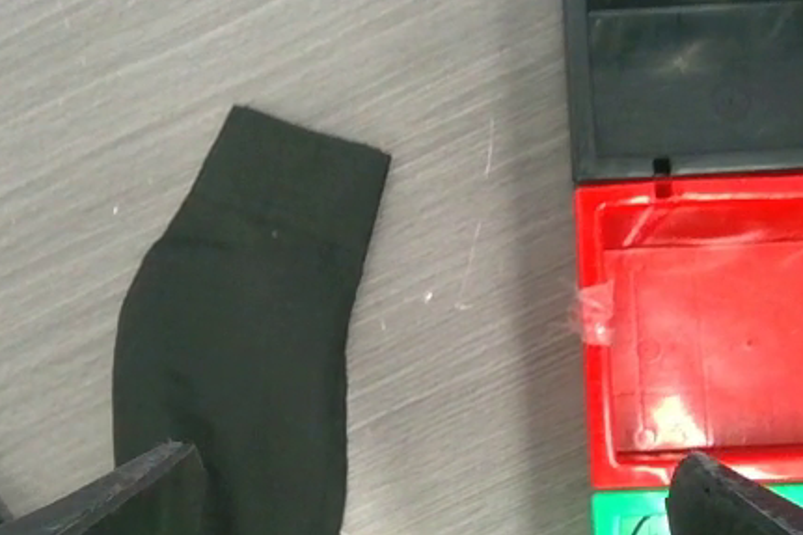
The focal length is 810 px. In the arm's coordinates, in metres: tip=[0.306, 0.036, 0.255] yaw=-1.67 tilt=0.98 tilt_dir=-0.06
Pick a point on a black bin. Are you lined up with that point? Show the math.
Black bin: pixel (755, 54)
Where the gripper would land if lowered straight down: (471, 462)
Error right in the picture ≈ 0.143 m
Error up in the picture ≈ 0.200 m
Picture right, in the arm's axes = (cos(yaw), sin(yaw)) = (cos(-1.67), sin(-1.67)) = (-0.099, -0.995)
Picture up, in the arm's axes = (-sin(yaw), cos(yaw)) = (0.995, -0.099)
Move = error right * picture right + error up * picture up = 0.143 * (-0.099, -0.995) + 0.200 * (0.995, -0.099) = (0.185, -0.162) m
Goal = tip + move = (0.306, 0.036) + (0.185, -0.162) = (0.491, -0.126) m
Distance to move = sqrt(0.185^2 + (-0.162)^2) = 0.246 m
Lined up (within 0.02 m)? 0.246 >= 0.02, so no
